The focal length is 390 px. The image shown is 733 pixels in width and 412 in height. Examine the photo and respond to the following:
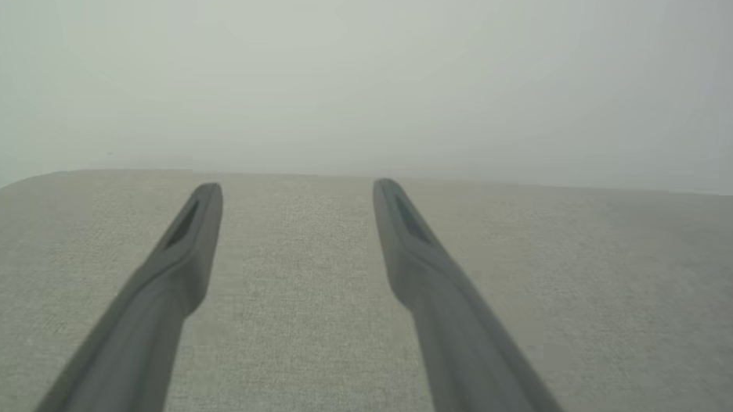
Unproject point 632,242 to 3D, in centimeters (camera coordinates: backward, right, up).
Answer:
(-39.7, 24.9, -3.3)

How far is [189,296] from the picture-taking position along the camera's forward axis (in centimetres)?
7.8

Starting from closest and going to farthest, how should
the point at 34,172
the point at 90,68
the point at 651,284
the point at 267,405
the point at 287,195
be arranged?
the point at 267,405 → the point at 651,284 → the point at 287,195 → the point at 90,68 → the point at 34,172

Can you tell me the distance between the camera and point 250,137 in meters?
0.62

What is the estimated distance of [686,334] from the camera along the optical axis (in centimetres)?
30.2

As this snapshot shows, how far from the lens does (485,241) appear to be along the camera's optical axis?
1.226 ft

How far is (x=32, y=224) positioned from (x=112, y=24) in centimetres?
34.5

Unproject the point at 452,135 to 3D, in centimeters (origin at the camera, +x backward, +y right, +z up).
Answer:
(-64.9, 14.0, 11.9)

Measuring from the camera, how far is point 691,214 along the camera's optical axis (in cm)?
46.1

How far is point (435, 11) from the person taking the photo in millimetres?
542

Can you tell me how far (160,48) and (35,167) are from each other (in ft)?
1.15

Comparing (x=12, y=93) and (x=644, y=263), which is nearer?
(x=644, y=263)

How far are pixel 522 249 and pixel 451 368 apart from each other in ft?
1.07

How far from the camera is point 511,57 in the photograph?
1.930 feet

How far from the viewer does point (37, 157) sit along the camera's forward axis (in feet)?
2.00

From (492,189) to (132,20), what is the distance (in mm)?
555

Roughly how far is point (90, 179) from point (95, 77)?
241 mm

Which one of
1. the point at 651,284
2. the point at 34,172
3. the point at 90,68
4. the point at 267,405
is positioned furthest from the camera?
the point at 34,172

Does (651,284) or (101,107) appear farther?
(101,107)

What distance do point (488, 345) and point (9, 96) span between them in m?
0.81

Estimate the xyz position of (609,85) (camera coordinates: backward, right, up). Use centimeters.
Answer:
(-62.7, 37.8, 19.0)

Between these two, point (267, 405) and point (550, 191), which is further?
point (550, 191)

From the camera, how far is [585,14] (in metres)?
0.56
